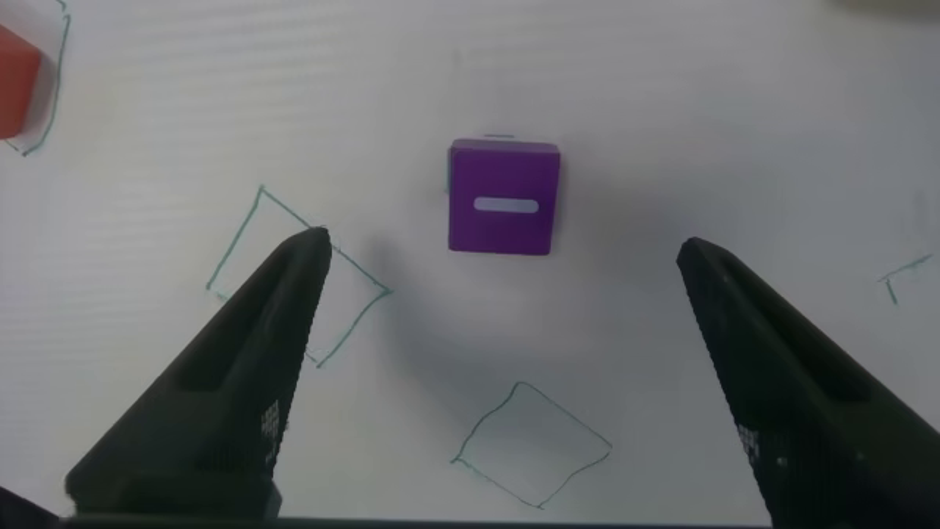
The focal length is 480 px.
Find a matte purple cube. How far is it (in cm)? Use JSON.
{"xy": [504, 216], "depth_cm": 13.3}
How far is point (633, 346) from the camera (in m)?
0.167
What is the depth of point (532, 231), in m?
0.135
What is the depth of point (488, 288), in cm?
16.1
